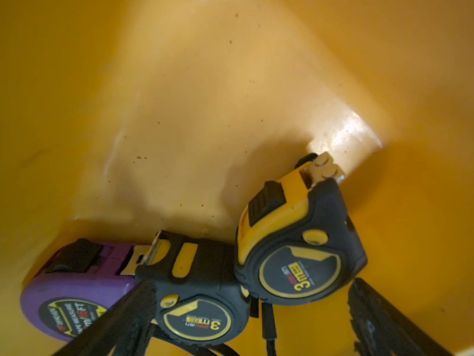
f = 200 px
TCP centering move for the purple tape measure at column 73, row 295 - Left by 0.098 m and down by 0.015 m.
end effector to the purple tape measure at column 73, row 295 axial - 0.007 m.
